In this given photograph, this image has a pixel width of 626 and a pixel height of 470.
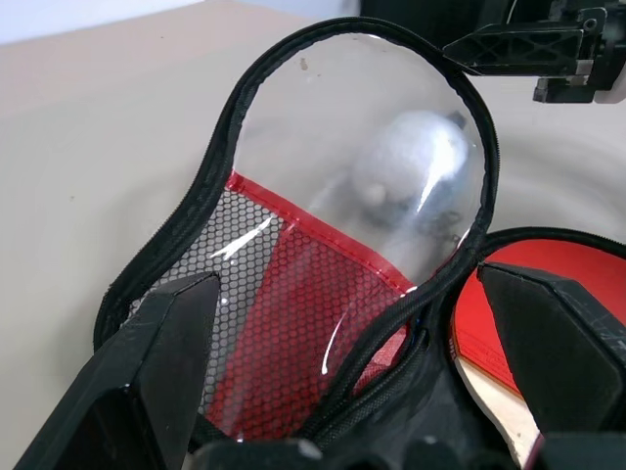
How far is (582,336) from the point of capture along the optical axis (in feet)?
0.22

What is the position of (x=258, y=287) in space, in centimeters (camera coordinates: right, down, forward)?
(-2.5, 2.3, 18.1)

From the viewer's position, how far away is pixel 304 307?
17.6 cm

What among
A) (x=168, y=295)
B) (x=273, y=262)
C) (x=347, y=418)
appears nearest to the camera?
(x=168, y=295)

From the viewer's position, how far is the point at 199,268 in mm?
180

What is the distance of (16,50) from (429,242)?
1.557 ft

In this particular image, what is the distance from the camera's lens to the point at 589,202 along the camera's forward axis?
0.29 m

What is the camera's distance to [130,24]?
0.50m

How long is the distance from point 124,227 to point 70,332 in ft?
0.24

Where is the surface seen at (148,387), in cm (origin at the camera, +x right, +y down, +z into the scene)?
(-2.6, 2.4, 6.1)

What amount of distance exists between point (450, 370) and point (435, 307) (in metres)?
0.03

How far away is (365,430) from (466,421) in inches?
1.72

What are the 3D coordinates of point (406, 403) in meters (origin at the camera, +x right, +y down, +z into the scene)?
(0.038, 0.067, 0.156)

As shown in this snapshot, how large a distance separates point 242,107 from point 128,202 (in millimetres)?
105

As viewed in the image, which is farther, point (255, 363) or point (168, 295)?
point (255, 363)

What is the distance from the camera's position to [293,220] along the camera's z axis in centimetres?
19.5

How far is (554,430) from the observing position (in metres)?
0.07

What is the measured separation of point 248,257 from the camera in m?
0.19

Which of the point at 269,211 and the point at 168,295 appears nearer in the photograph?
the point at 168,295

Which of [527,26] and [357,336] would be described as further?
[527,26]

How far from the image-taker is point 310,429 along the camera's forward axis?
14.4 cm

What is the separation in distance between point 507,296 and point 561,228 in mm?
184

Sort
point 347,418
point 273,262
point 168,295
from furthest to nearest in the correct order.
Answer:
point 273,262
point 347,418
point 168,295
